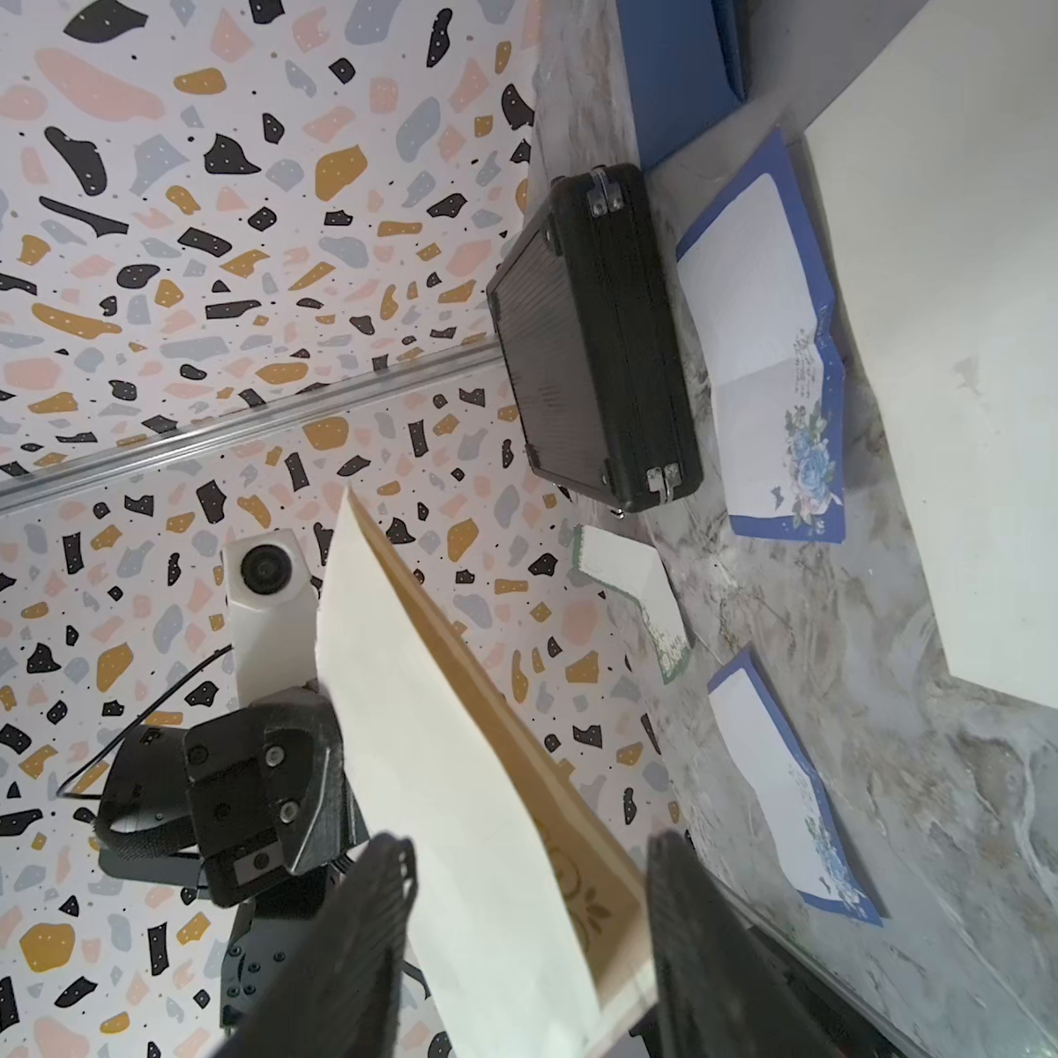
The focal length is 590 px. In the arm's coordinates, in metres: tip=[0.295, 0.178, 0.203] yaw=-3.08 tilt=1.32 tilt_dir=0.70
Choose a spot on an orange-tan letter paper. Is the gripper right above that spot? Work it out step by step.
Orange-tan letter paper: at (579, 881)
Going straight down, the gripper lands: right of the image
Offset right in the image ≈ 0.006 m, ignoring height (the point only appears left of the landing spot because of the viewpoint)
Offset up in the image ≈ -0.018 m
Image right, in the arm's axes = (cos(yaw), sin(yaw)) = (cos(-3.08), sin(-3.08)) = (-0.998, -0.062)
Image up, in the arm's axes = (-sin(yaw), cos(yaw)) = (0.062, -0.998)
Move = offset right · image right + offset up · image up = 0.006 · (-0.998, -0.062) + (-0.018) · (0.062, -0.998) = (-0.007, 0.018) m
Goal = tip + move = (0.295, 0.178) + (-0.007, 0.018) = (0.288, 0.196) m
Length of the move = √((-0.007)² + 0.018²) = 0.019 m
Lined up (within 0.02 m)? 0.019 < 0.02, so yes
